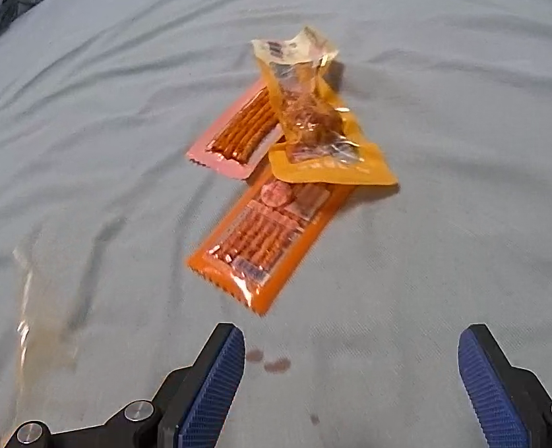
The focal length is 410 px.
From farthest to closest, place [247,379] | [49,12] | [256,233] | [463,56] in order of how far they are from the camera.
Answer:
[49,12] → [463,56] → [256,233] → [247,379]

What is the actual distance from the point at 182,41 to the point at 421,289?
0.362 metres

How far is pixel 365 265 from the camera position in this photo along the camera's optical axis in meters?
0.220

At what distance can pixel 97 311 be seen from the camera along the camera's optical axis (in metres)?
0.246

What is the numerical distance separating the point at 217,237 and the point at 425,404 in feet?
0.507

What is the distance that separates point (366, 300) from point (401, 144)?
0.115 metres

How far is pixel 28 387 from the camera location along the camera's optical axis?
22.6 cm

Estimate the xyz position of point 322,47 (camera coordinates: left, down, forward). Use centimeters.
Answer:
(-3.4, -14.5, 31.2)

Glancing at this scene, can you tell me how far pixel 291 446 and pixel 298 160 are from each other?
0.168 metres

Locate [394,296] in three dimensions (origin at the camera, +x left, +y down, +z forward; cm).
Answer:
(-6.1, 3.8, 20.6)

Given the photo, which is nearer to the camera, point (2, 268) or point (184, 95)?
point (2, 268)

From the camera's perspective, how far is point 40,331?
24.7cm

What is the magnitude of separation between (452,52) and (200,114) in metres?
0.223

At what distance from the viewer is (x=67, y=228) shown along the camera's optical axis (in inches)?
11.50

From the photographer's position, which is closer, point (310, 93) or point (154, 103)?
point (310, 93)

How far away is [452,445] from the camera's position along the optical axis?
15.6cm

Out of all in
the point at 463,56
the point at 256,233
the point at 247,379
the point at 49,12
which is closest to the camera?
the point at 247,379

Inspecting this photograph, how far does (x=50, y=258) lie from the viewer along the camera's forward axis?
0.918 feet

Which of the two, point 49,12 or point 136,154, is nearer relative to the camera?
point 136,154

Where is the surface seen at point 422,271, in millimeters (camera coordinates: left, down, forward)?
(-78, 26, 209)

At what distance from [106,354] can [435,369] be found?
189 millimetres

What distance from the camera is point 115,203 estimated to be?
29.3 centimetres

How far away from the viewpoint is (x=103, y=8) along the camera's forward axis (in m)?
0.551
